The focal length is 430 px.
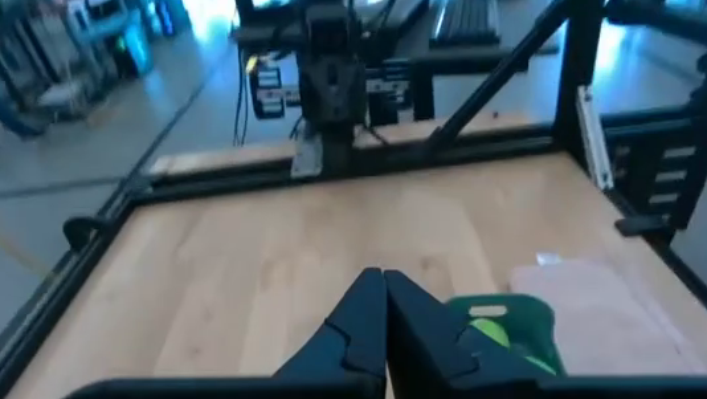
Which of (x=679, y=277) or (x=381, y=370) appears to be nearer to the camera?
(x=381, y=370)

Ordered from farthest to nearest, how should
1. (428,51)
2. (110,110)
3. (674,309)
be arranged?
(110,110)
(428,51)
(674,309)

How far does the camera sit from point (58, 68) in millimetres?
4085

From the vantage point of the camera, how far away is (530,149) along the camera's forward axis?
0.72 meters

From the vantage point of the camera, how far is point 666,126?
0.71 meters

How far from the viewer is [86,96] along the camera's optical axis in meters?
4.13

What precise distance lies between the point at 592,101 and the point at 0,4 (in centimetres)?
478.3

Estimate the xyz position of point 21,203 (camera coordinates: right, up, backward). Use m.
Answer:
(-2.207, -0.027, -2.797)

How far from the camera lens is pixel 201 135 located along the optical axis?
3179 millimetres

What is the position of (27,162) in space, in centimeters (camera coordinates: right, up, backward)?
(-261.4, 29.6, -338.2)

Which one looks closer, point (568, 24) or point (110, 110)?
point (568, 24)

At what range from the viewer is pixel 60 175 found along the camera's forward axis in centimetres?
305.1

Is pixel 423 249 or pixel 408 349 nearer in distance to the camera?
pixel 408 349

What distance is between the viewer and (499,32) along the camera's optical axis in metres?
1.04

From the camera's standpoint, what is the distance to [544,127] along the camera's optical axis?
76.5cm

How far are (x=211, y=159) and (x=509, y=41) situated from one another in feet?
2.39

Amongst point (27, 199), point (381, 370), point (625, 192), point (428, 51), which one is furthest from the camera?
point (27, 199)

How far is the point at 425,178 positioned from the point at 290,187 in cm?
23.1

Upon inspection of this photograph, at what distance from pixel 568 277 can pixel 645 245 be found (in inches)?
4.94

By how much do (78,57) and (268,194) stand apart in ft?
14.77

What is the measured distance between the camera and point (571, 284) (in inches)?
17.98

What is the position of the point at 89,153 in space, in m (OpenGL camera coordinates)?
(-2.076, 0.363, -3.338)

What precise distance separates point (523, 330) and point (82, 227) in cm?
66.4
